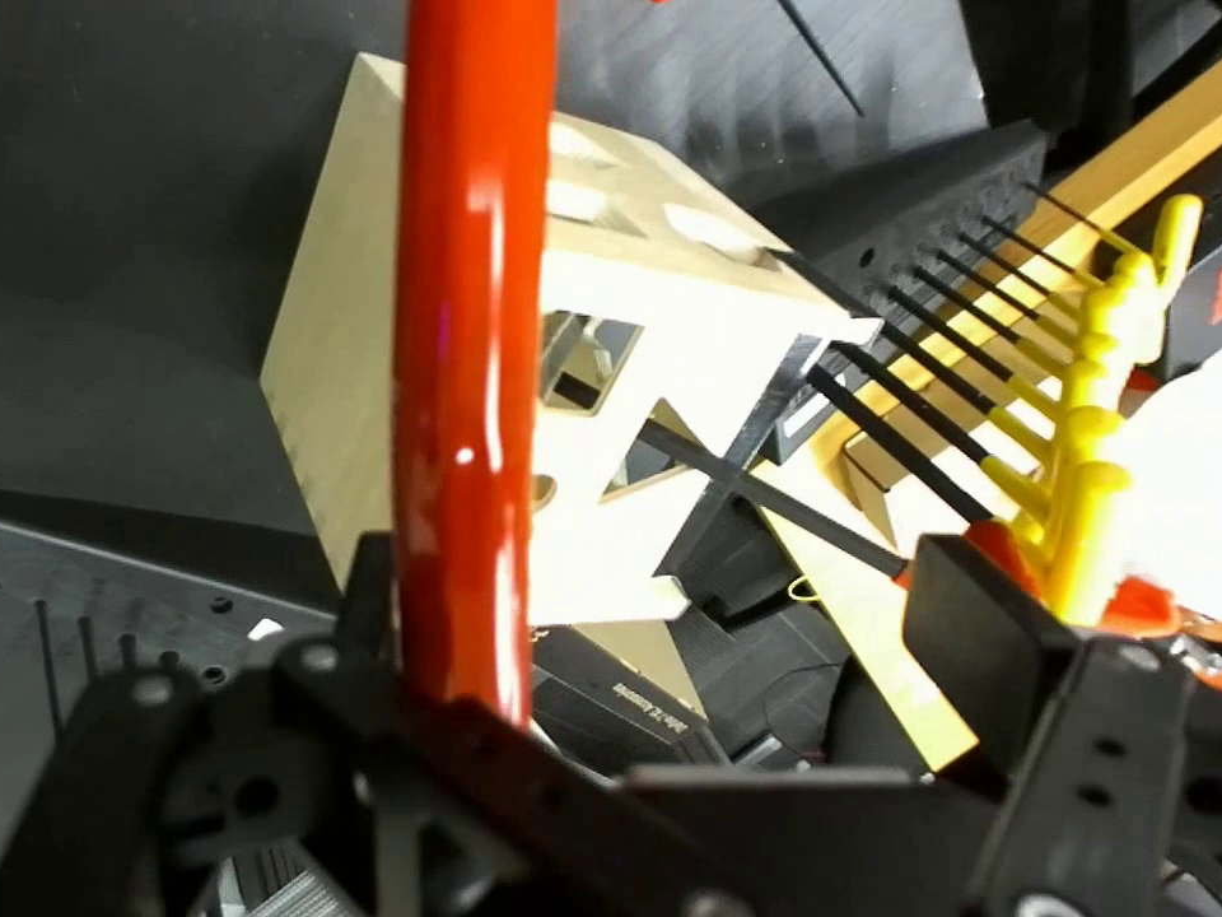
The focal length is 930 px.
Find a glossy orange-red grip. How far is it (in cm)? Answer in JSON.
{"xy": [472, 357], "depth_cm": 10.9}
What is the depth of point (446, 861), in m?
0.101
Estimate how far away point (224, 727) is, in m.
0.110
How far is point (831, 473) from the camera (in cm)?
56.6
